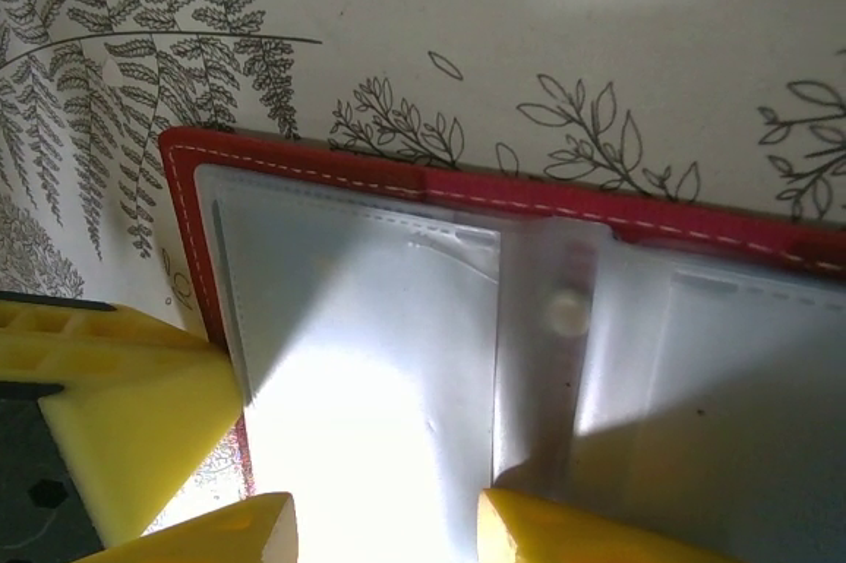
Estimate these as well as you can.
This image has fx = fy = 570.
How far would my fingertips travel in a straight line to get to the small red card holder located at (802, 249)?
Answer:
0.068 meters from the fingertips.
